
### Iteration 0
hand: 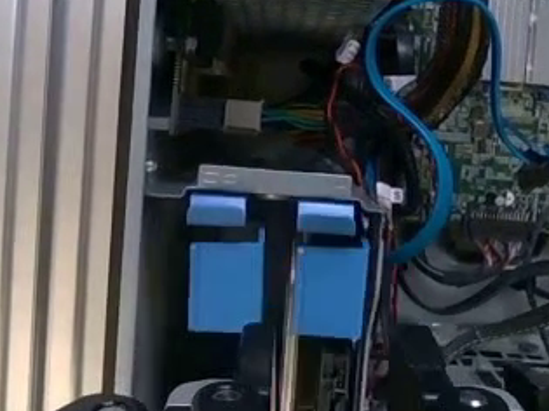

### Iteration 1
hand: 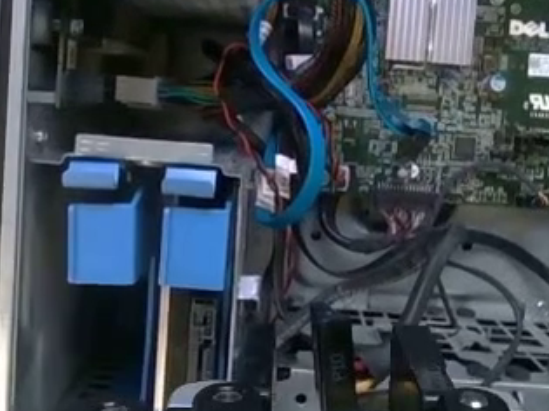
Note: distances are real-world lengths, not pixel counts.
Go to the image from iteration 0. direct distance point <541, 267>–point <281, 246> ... 18.4 centimeters.
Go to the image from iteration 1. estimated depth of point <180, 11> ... 28.9 centimeters.
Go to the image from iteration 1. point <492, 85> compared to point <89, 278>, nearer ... Point <89, 278>.
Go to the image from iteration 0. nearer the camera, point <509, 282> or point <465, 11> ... Point <465, 11>.
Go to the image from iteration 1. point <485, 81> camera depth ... 34.6 centimeters.
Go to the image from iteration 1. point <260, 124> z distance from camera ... 30.1 centimeters.
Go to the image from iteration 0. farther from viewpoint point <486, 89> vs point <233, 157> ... Point <486, 89>.
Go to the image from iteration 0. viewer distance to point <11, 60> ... 35.0 centimeters.
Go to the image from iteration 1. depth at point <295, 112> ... 26.3 centimeters.
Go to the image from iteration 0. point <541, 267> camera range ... 33.7 centimeters.
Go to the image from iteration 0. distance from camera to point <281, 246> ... 20.6 centimeters.
